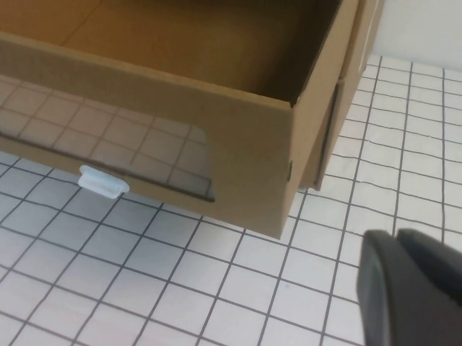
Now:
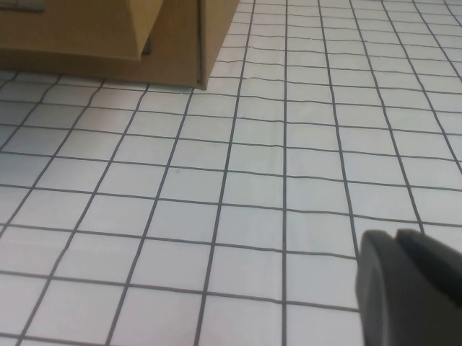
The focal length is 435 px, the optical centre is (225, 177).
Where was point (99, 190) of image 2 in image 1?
[220, 295]
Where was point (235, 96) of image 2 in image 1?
[346, 204]
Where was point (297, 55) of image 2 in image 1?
[413, 157]
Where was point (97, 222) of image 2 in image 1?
[217, 331]
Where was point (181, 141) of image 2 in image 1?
[292, 251]
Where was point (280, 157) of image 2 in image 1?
hidden
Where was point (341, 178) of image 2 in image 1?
hidden
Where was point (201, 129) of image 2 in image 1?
[311, 239]
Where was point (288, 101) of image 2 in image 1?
[398, 218]
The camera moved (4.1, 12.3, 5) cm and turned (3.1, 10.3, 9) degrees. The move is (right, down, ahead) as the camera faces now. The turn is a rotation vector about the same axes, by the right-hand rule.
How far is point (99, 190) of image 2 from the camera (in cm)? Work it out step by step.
Same point in image 1: (220, 295)
Lens distortion: small
Without the rotation = (220, 295) rotated by (-3.1, -10.3, -9) degrees = (162, 328)
Parallax in y = 328 − 190 = 138 px
Pixels from centre = 328 − 177 = 151 px
Depth = (focal length × move down − pixels from centre × move ahead) ÷ parallax = (435 × 12.3 − 151 × 5) ÷ 138 = (5350.5 − 755) ÷ 138 = 4595.5 ÷ 138 = 33.3 cm
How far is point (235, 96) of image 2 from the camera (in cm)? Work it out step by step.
Same point in image 1: (346, 204)
Lens distortion: small
Without the rotation = (346, 204) rotated by (-3.1, -10.3, -9) degrees = (270, 214)
Parallax in y = 214 − 96 = 118 px
Pixels from centre = 214 − 177 = 37 px
Depth = (focal length × move down − pixels from centre × move ahead) ÷ parallax = (435 × 12.3 − 37 × 5) ÷ 118 = (5350.5 − 185) ÷ 118 = 5165.5 ÷ 118 = 43.8 cm
